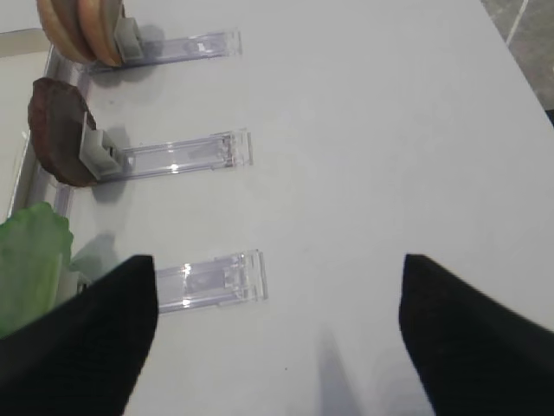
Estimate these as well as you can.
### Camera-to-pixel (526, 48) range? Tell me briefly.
About 153.8 centimeters.

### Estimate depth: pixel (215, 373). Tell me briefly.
It's 29.2 centimeters away.

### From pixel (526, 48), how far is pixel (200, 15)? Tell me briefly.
Somewhere around 146.6 centimeters.

